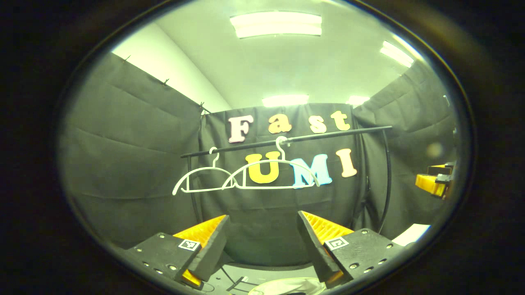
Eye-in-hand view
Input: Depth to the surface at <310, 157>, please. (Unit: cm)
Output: The depth is 102 centimeters.
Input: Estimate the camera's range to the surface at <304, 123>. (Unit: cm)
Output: The depth is 115 centimeters.
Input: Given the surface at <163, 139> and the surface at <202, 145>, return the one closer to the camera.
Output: The nearer one is the surface at <163, 139>.
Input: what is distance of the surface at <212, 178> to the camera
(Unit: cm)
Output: About 103 centimeters from the camera.
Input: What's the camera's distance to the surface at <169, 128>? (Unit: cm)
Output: The depth is 86 centimeters.
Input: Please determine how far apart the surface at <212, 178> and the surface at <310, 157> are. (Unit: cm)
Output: ~84 centimeters
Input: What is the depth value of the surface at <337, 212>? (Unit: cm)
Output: Around 83 centimeters.
